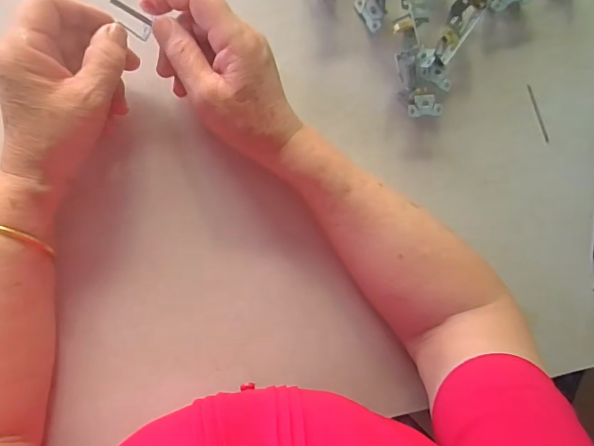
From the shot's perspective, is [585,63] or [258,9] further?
[585,63]

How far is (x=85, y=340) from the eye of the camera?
14.08 inches

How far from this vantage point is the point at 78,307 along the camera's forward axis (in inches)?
14.05

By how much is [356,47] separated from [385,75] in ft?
0.123

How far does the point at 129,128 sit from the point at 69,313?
16.7 cm

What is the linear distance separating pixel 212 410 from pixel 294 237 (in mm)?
165

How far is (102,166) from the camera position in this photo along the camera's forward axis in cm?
35.5

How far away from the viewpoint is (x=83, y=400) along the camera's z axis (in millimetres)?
355

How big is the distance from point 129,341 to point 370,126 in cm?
29.9

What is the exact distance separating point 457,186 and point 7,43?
383 millimetres

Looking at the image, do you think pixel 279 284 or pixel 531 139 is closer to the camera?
pixel 279 284

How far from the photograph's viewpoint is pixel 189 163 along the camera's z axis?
0.371m

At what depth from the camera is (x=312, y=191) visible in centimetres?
34.4

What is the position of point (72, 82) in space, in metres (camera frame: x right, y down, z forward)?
(-0.152, -0.094, 0.288)

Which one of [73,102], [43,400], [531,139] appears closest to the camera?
[73,102]

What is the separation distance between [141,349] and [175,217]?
123 mm

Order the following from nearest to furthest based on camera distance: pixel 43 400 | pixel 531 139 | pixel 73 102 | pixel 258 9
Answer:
1. pixel 73 102
2. pixel 43 400
3. pixel 258 9
4. pixel 531 139

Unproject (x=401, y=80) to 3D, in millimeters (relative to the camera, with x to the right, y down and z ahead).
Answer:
(98, -133, 403)

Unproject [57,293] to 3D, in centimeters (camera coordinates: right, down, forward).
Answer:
(-20.4, 6.0, 35.0)

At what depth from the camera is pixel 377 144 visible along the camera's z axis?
0.408 m

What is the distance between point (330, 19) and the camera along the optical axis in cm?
39.5

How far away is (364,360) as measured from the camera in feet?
1.323
